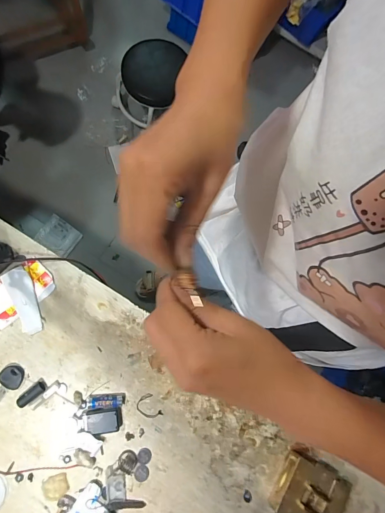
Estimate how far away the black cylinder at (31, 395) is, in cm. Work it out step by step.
Edges: (17, 405), (45, 382)
Physical size ≈ 5.2 cm
Size in the image = √((45 - 17)² + (405 - 382)²) = 36 px
Focal length ≈ 300 px
Distance = focal length · physical size / size in the image = 300 · 5.2 / 36 = 43.3 cm
